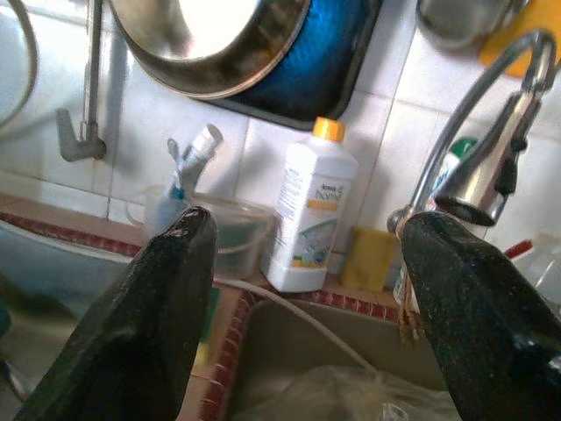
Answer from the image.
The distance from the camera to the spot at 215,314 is 36 centimetres.
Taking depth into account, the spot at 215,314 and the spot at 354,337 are 22 centimetres apart.
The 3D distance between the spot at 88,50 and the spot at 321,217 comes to 38 centimetres.
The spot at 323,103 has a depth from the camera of 46 centimetres.
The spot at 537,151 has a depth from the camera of 49 centimetres.
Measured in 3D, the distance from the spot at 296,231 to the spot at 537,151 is 36 centimetres.
